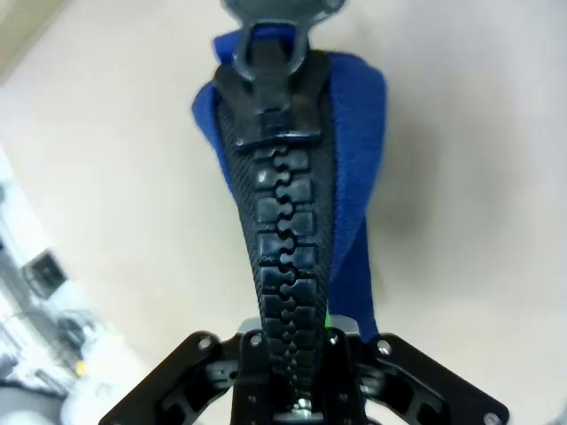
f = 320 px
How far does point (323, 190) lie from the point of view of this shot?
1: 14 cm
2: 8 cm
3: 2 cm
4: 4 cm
2: 8 cm
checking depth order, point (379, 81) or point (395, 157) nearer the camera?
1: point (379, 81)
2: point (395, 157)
1: point (379, 81)
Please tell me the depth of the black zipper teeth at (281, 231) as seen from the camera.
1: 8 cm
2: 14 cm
1: 8 cm
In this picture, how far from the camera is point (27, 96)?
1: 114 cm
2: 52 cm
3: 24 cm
3: 24 cm
